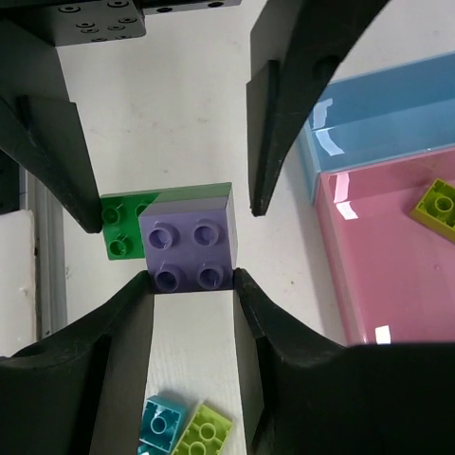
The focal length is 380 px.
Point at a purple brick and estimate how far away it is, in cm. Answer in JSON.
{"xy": [190, 242], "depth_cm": 13.4}
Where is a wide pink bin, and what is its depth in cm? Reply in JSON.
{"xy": [409, 286], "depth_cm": 30.3}
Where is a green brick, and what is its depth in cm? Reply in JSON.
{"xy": [450, 212], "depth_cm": 29.6}
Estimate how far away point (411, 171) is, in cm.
28.2
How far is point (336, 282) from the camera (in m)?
0.308
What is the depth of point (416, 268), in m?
0.305
